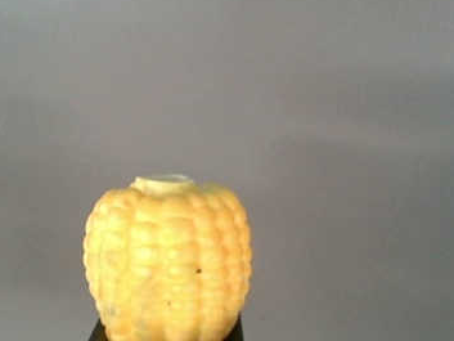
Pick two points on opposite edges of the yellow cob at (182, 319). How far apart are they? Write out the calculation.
Actual size ~ 3.7 cm
Opposite edges: (100, 319), (236, 319)
Size in the image = 236 - 100 = 136 px
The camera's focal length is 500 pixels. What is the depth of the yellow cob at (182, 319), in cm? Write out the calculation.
Distance from the camera = focal length * actual size / size in the image = 500 * 3.7 / 136 = 13.6 cm
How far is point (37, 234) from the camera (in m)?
0.432
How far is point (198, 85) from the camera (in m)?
0.382
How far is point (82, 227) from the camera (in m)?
0.425
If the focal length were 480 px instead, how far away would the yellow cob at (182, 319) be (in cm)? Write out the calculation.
Distance from the camera = focal length * actual size / size in the image = 480 * 3.7 / 136 = 13.1 cm
